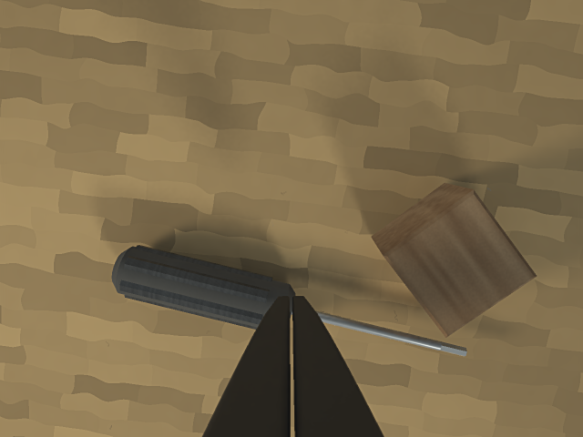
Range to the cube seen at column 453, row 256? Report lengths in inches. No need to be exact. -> Roughly 6 in from the viewpoint.
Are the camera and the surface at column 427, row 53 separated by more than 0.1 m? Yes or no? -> yes
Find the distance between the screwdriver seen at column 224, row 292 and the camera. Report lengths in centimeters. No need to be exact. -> That's 16 cm.
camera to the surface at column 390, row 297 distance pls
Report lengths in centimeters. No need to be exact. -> It's about 18 cm away.
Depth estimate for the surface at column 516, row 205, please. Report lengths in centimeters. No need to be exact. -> That's 17 cm.
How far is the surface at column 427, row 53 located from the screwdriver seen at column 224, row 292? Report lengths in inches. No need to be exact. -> That's roughly 5 in.
